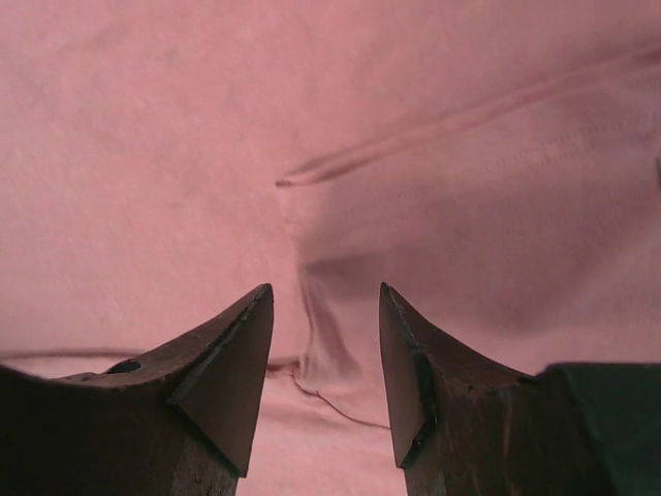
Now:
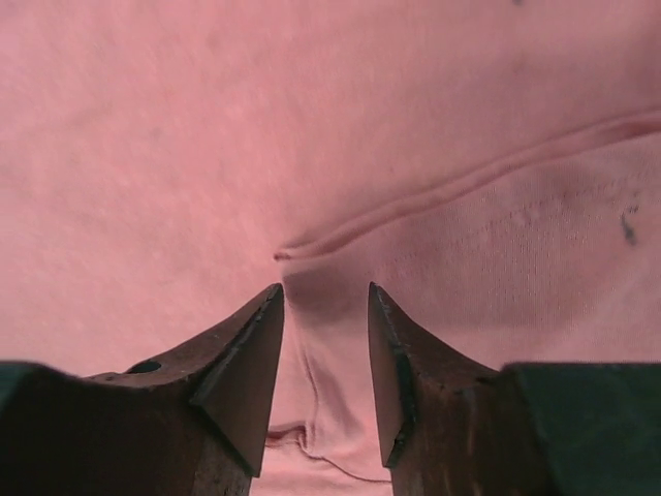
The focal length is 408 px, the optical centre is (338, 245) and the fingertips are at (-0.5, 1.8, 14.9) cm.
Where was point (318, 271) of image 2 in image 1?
[320, 201]
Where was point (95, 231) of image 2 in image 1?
[114, 152]
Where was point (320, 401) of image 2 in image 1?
[316, 335]
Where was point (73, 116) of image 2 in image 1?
[97, 34]
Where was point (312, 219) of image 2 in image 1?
[317, 147]
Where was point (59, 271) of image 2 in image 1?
[83, 189]
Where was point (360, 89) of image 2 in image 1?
[372, 9]
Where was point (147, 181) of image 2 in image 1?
[161, 102]
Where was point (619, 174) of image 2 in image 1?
[654, 106]
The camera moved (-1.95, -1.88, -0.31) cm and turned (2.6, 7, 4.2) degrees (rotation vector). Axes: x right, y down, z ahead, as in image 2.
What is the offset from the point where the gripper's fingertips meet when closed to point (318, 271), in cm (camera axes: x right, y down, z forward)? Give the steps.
Same point in image 1: (320, 201)
Lens distortion: small
Without the rotation = (320, 201) rotated by (-2.6, -7, -4.2) degrees = (267, 222)
Shift in x = 267 - 318 = -51 px
Pixels from centre = 267 - 338 = -71 px
Depth = (focal length · move right - pixels from centre · move ahead) / shift = (408 · (-1.95) - (-71) · (-0.31)) / (-51) = (-795.6 - 22.01) / (-51) = -817.61 / (-51) = 16.0 cm
Right of the camera = (x - centre x) · depth / focal length = (318 - 338) · 16.0 / 408 = -0.8 cm
Down from the camera = (y - centre y) · depth / focal length = (271 - 245) · 16.0 / 408 = 1.0 cm
From the fingertips = (right, down, depth) - fingertips = (-0.8, 1.0, 16.0) - (-0.5, 1.8, 14.9) = (-0.3, -0.8, 1.1) cm
Would the fingertips close on that exact spot? maybe
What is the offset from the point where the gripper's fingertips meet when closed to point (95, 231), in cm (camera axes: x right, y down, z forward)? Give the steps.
Same point in image 1: (114, 152)
Lens distortion: small
Without the rotation = (114, 152) rotated by (-2.6, -7, -4.2) degrees = (40, 184)
Shift in x = 40 - 95 = -55 px
Pixels from centre = 40 - 338 = -298 px
Depth = (focal length · move right - pixels from centre · move ahead) / shift = (408 · (-1.95) - (-298) · (-0.31)) / (-55) = (-795.6 - 92.38) / (-55) = -887.98 / (-55) = 16.1 cm
Right of the camera = (x - centre x) · depth / focal length = (95 - 338) · 16.1 / 408 = -9.6 cm
Down from the camera = (y - centre y) · depth / focal length = (231 - 245) · 16.1 / 408 = -0.6 cm
From the fingertips = (right, down, depth) - fingertips = (-9.6, -0.6, 16.1) - (-0.5, 1.8, 14.9) = (-9.1, -2.4, 1.2) cm
Would the fingertips close on that exact spot? no
